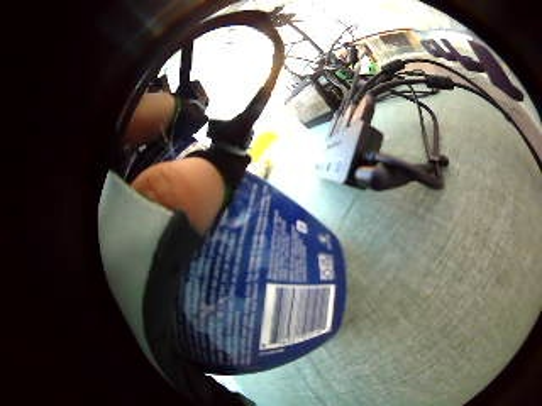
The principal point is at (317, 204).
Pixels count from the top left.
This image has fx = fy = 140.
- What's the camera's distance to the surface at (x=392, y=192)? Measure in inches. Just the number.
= 3.3
